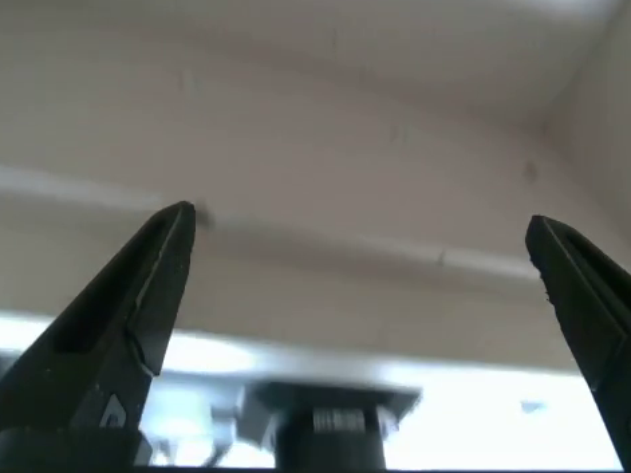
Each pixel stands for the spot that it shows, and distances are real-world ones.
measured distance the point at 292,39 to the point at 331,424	24.4 cm
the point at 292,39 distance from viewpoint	25.6 cm
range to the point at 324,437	29.0 cm
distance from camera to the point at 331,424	29.3 cm
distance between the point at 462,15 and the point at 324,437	27.5 cm
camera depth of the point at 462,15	24.7 cm
